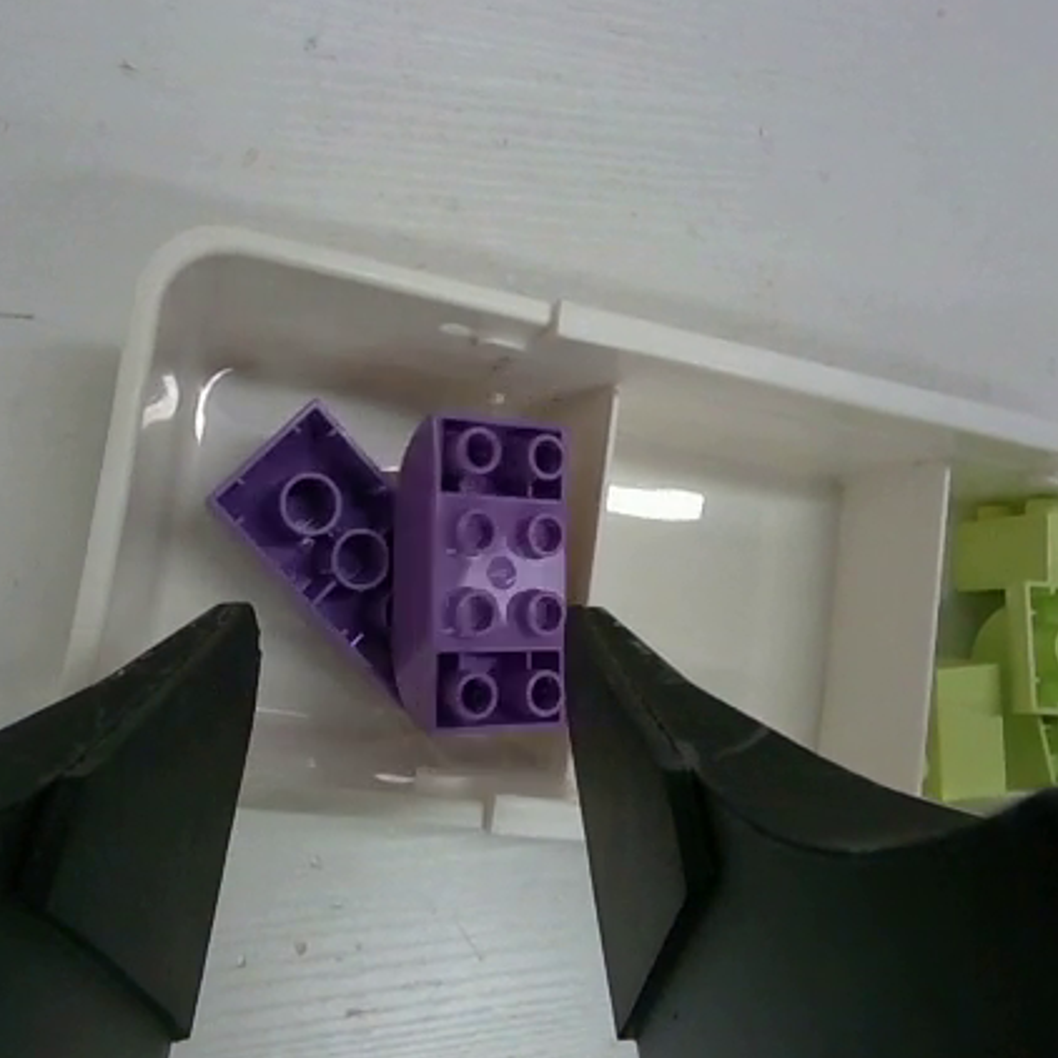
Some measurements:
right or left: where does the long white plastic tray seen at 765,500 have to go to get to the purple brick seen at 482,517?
left
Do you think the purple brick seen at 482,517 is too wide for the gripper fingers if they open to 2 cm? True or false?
True.
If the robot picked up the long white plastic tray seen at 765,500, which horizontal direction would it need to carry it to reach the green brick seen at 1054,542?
right
